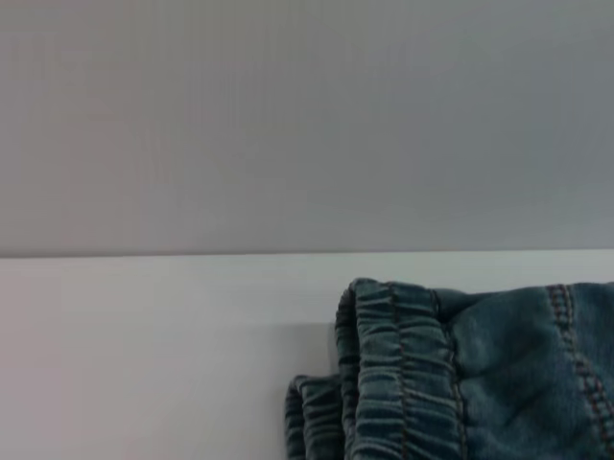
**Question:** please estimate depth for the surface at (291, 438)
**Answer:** 28.6 centimetres

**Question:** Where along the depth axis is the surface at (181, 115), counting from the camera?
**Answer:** 33.2 centimetres

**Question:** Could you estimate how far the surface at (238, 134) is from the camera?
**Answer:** 34.2 centimetres

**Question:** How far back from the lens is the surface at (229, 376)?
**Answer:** 31.8 centimetres

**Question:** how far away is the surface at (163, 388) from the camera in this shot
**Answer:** 30.9 centimetres

